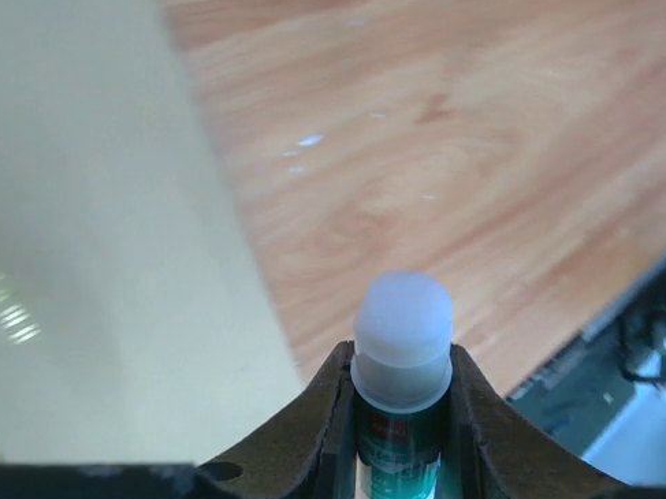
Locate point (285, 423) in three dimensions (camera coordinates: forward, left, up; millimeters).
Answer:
(94, 7, -27)

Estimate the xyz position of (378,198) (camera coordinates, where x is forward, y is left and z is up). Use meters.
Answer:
(0.285, -0.022, 0.024)

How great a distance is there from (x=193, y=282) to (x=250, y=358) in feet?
0.148

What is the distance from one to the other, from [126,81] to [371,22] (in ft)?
0.358

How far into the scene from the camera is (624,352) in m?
0.473

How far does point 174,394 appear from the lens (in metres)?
0.242

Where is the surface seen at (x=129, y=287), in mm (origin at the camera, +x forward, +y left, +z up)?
(224, 73, -14)

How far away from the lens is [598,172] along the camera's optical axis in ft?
1.307

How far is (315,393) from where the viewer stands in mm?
108

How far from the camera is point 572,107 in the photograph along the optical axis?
0.364 metres

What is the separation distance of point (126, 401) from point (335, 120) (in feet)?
0.464

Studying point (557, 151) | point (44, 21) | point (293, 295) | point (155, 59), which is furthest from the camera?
point (557, 151)

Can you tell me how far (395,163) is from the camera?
0.941 ft

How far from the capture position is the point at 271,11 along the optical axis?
235 mm

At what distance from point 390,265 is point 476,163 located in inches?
3.07

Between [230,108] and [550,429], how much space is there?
33.7cm

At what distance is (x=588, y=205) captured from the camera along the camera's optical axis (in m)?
0.400

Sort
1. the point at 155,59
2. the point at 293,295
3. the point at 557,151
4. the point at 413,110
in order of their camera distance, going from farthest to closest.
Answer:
the point at 557,151, the point at 413,110, the point at 293,295, the point at 155,59

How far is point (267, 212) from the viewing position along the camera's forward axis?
0.823 feet

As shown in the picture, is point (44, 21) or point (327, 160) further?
point (327, 160)

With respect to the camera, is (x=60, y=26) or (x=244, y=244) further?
(x=244, y=244)

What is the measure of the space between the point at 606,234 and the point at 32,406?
1.242ft

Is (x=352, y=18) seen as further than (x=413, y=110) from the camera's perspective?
No
